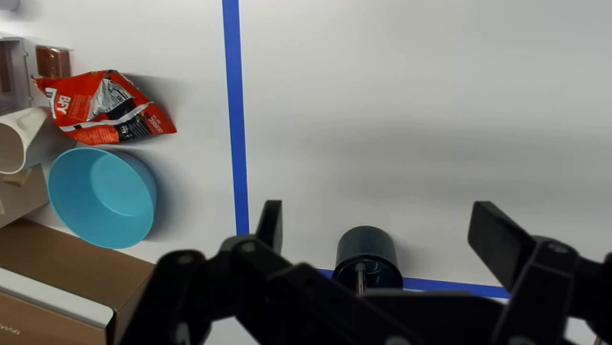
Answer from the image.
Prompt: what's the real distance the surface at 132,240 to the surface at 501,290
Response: Around 62.2 centimetres, point to point.

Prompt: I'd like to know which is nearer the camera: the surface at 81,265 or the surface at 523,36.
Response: Looks like the surface at 523,36.

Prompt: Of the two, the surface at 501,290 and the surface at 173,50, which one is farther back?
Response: Probably the surface at 501,290.

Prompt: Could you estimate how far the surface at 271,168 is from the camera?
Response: Close to 55.5 centimetres.

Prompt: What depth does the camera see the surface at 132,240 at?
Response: I'd say 59.5 centimetres.

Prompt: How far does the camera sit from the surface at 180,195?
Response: I'd say 59.9 centimetres.

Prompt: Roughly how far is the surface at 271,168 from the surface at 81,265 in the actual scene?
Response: About 39.3 centimetres apart.

